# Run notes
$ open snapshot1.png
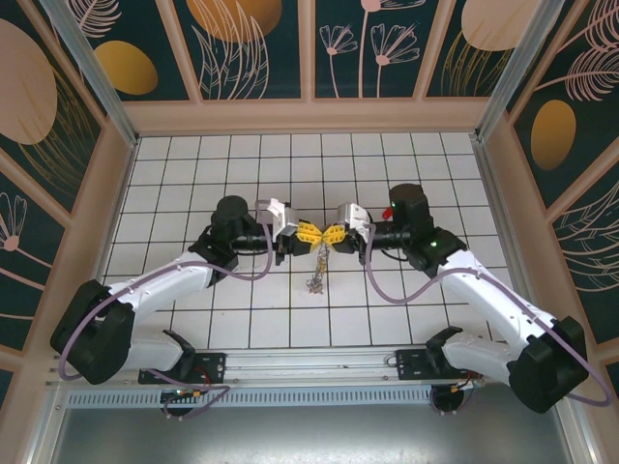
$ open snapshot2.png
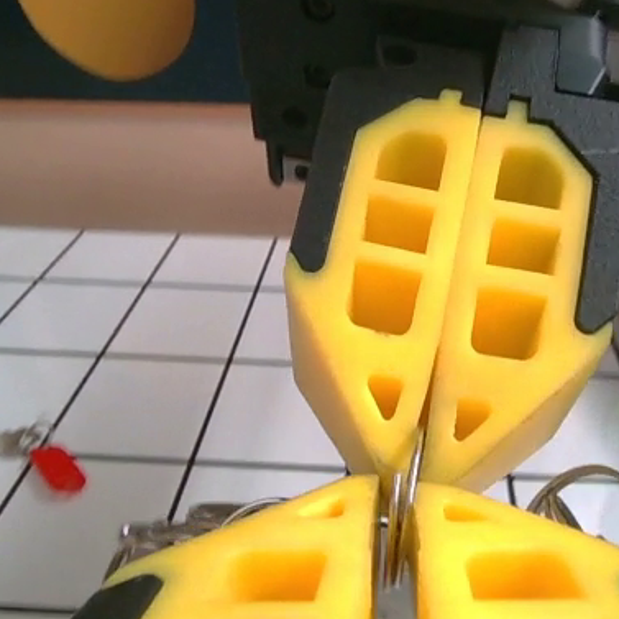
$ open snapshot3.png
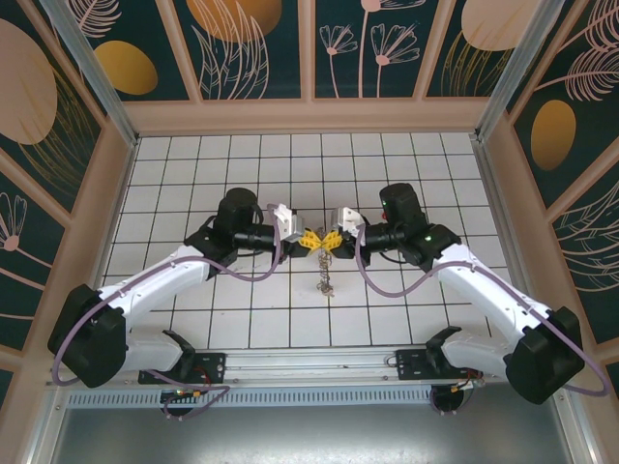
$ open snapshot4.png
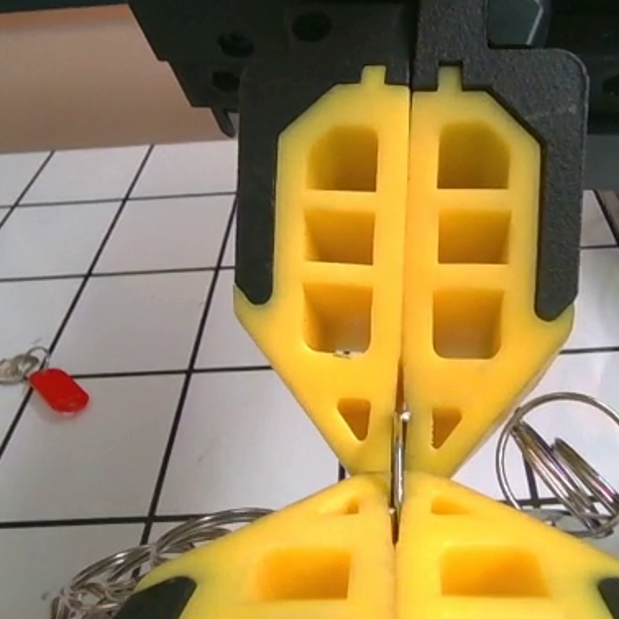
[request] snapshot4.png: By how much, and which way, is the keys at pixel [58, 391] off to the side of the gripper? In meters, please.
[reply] Left: 0.205 metres
